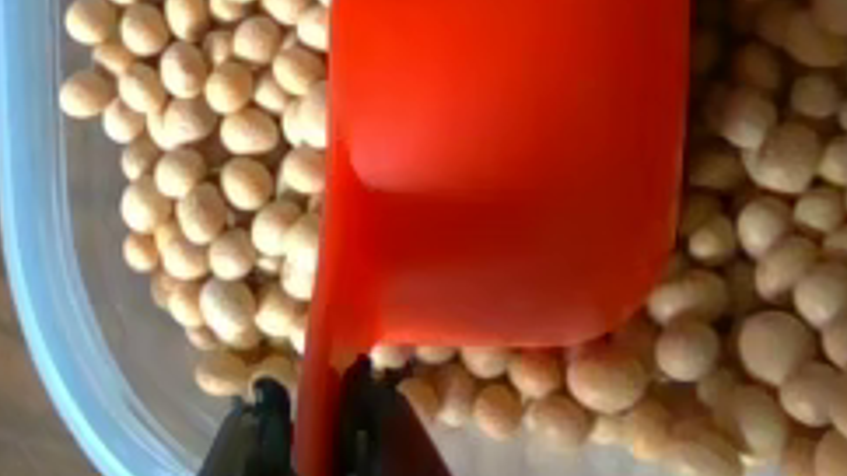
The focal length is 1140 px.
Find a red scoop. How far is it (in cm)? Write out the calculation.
Location: (512, 1)
Edges: (329, 112), (681, 141)
Size in the image = √((681 − 329)² + (141 − 112)²) = 353 px
Real size ≈ 3.1 cm
Distance = focal length × real size / size in the image = 1140 × 3.1 / 353 = 10.0 cm
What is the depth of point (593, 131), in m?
0.09
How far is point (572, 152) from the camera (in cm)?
9.4
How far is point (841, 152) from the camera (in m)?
0.11
